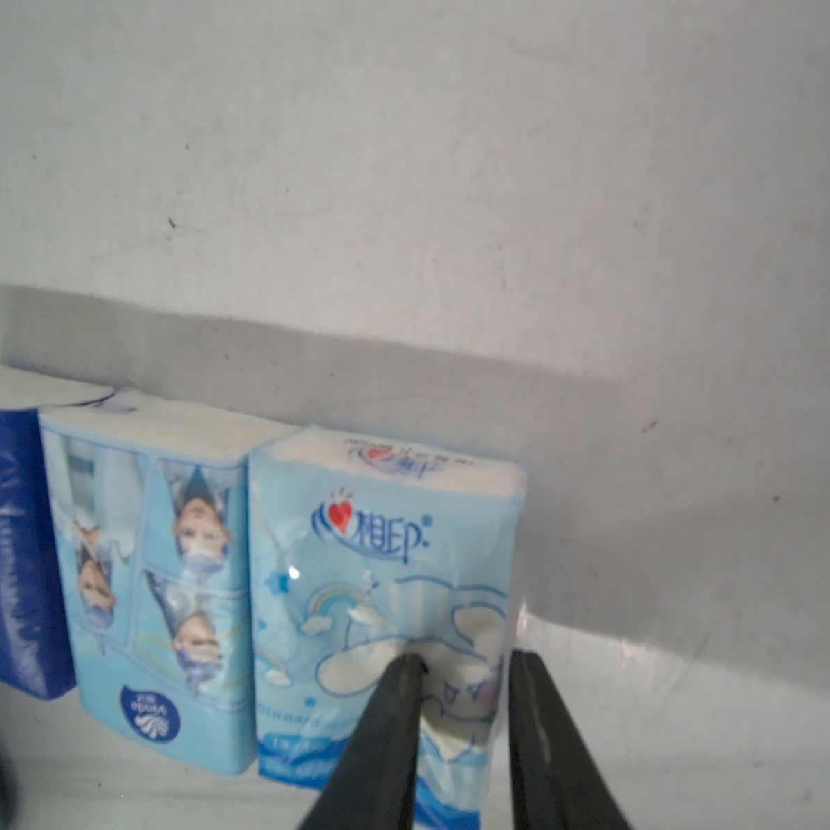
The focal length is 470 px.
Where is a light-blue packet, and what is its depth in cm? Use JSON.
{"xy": [379, 523], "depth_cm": 8.3}
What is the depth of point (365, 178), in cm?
9.5
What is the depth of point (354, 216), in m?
0.097
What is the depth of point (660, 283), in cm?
8.6
